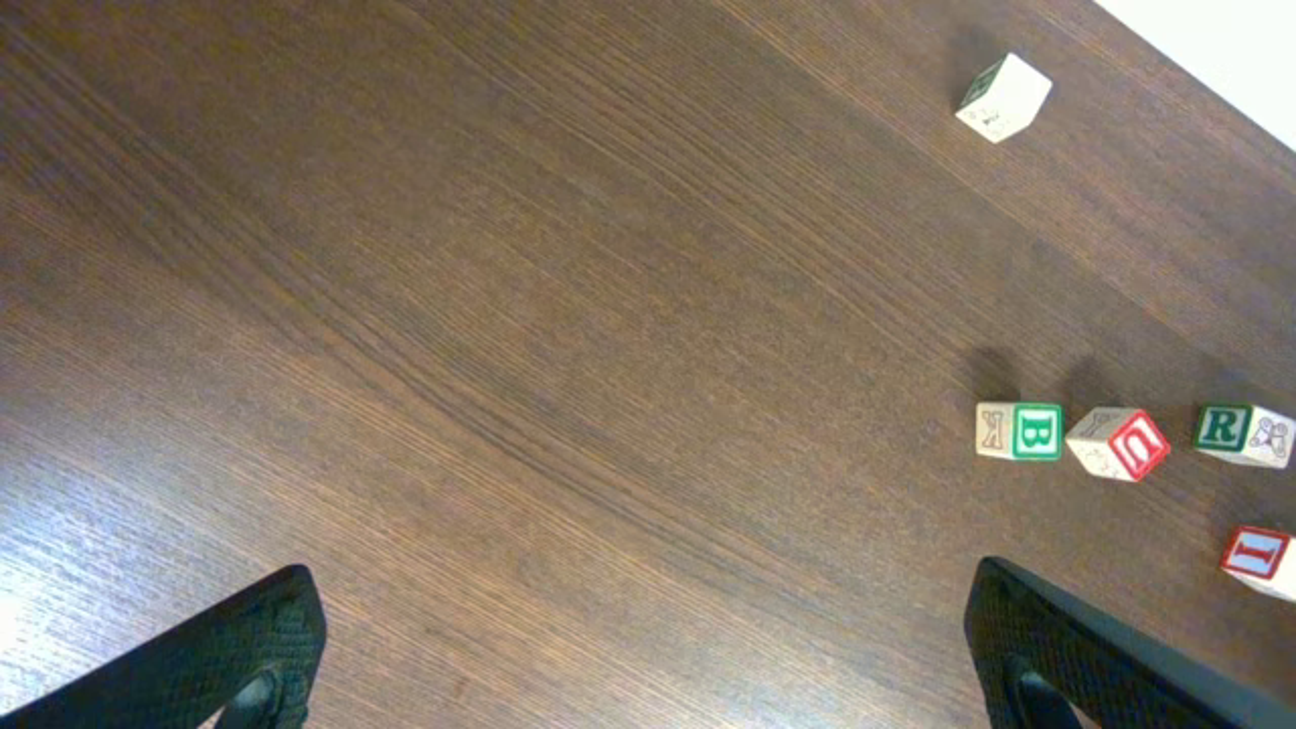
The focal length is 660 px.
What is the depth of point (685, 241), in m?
0.36
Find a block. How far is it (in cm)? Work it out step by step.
Position in the image: (1005, 98)
Edge pixels: (976, 78), (1031, 118)
Apparent size = sqrt((1031 - 976)**2 + (118 - 78)**2) = 68 px
True size ~ 3.8 cm
Distance from the camera = focal length * true size / apparent size = 660 * 3.8 / 68 = 36.9 cm
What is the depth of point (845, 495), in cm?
36.6
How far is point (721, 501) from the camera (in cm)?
35.5
